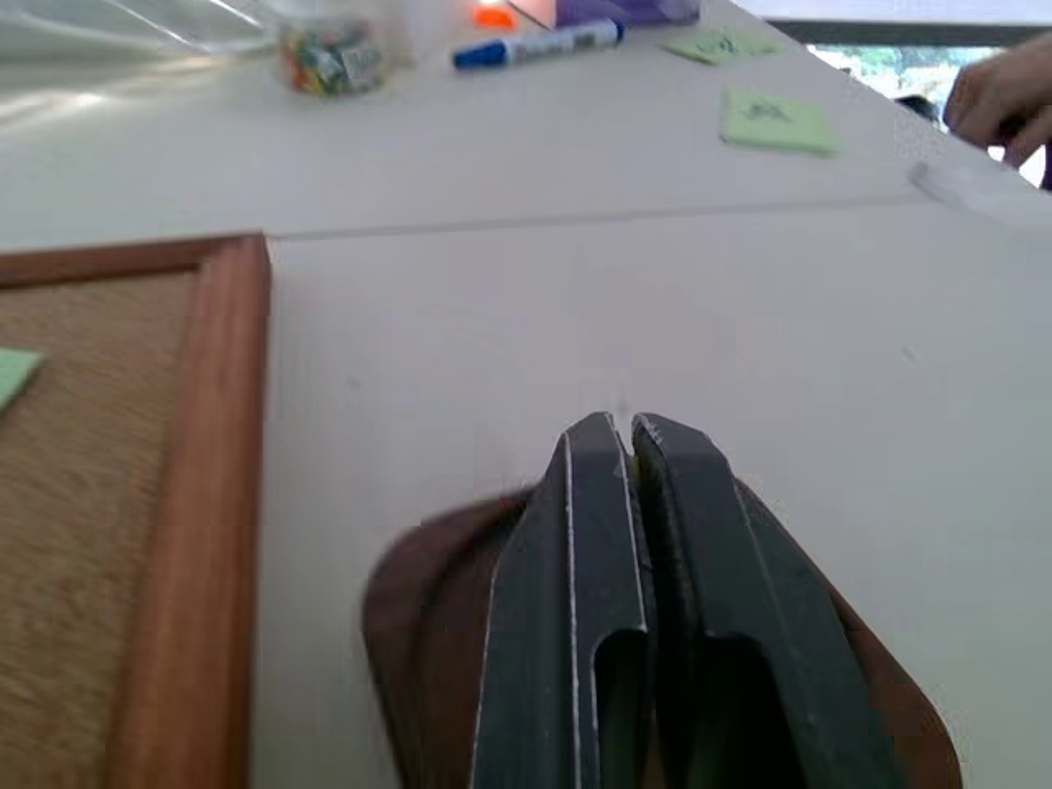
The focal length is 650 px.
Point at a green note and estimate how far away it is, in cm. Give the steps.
Location: (758, 122)
Endpoints: (724, 115), (831, 129)
Size in pixels = sqrt((831 - 724)^2 + (129 - 115)^2) = 108 px
Real size ≈ 5.9 cm
Depth = focal length * real size / size in pixels = 650 * 5.9 / 108 = 35.5 cm
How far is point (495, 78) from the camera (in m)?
0.377
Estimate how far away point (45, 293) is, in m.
0.192
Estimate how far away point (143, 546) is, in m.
0.131
